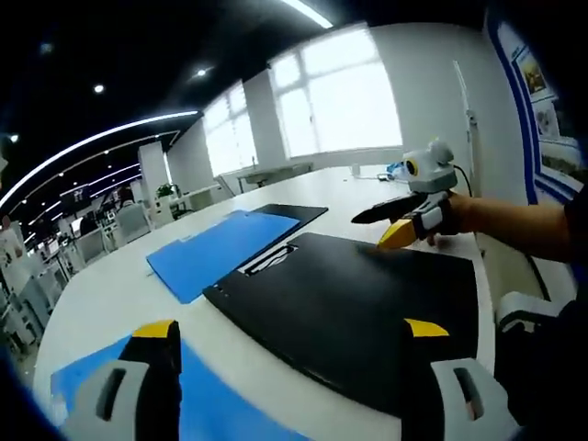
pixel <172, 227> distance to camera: 78.0 cm
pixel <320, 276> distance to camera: 25.2 cm
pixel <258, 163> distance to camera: 333.7 cm
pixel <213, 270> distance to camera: 31.9 cm
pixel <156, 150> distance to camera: 461.1 cm
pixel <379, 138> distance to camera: 190.6 cm
